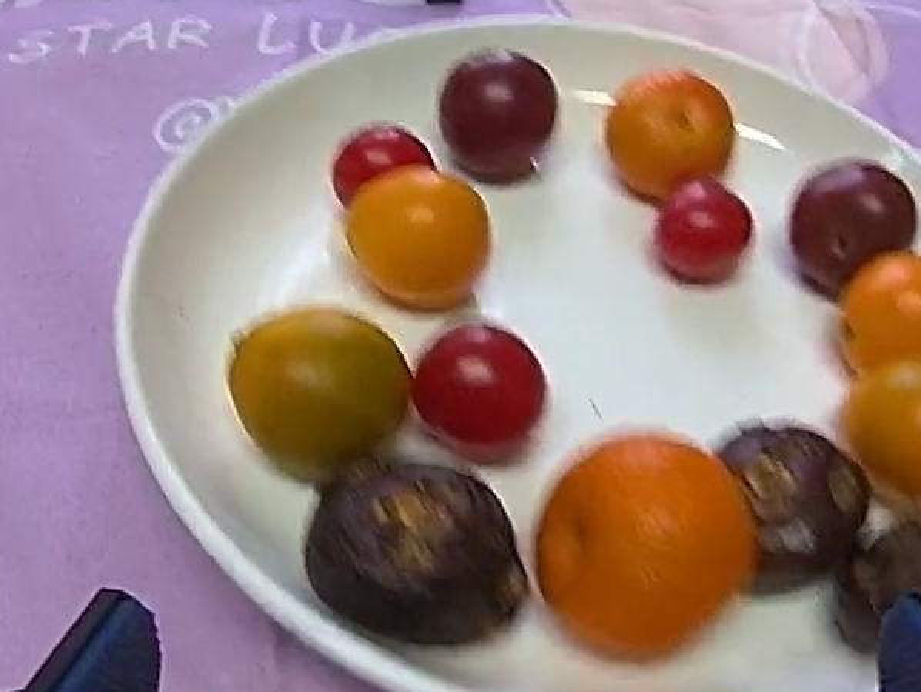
Operator: Which side of the large orange at 646,530 would you tap to send it toward the middle of the picture, left or right?
Robot: right
Operator: Suppose the image is rotated so its right edge becomes the top edge. Would the large orange at 646,530 be below or above the dark brown fruit at 415,552?
Robot: above
